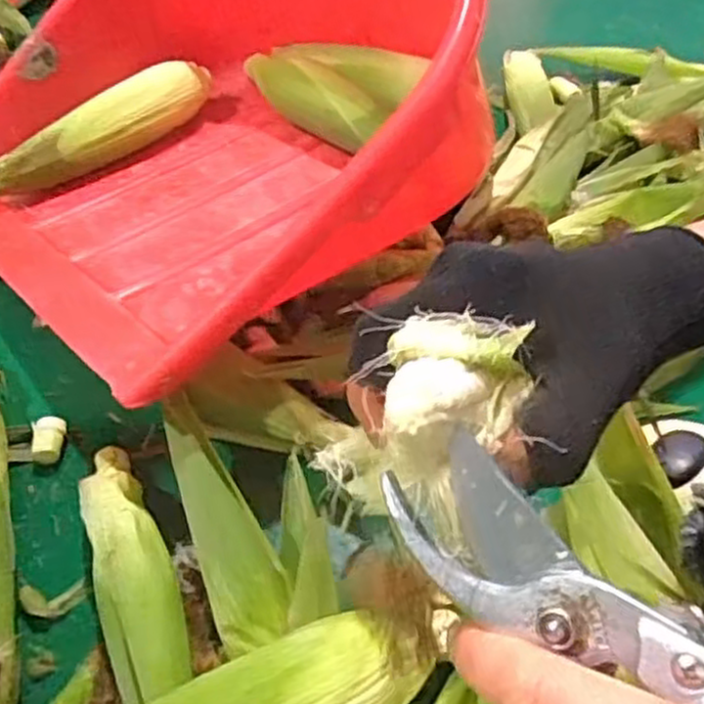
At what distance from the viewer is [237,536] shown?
481mm

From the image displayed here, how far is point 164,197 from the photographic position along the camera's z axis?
70.7 centimetres

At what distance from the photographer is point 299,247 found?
19.04 inches

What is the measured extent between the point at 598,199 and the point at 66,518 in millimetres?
511

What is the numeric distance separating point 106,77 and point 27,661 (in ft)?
1.865

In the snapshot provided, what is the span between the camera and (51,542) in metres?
0.542

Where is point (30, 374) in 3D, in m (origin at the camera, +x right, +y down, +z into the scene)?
(-0.270, 0.014, 0.618)

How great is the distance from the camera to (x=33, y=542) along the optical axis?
1.772 feet

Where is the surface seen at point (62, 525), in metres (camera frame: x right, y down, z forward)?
(-0.213, 0.121, 0.551)

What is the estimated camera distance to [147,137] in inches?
29.76

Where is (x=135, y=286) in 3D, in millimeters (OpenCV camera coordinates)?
(-178, -56, 598)

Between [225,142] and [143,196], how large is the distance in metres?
0.117

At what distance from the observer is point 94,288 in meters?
0.592

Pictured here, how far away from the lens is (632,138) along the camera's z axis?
0.729 metres

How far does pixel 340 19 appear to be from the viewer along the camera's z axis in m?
0.819
